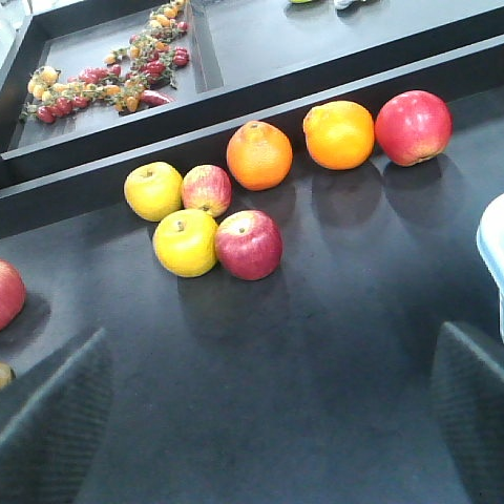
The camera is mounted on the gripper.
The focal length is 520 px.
To grasp the dark red apple seen at 414,123, what opening width is needed? A rough figure will do. Answer: 93 millimetres
Tell me the distance from the viewpoint to the dark red apple seen at 414,123. A rough figure will do. Answer: 638 millimetres
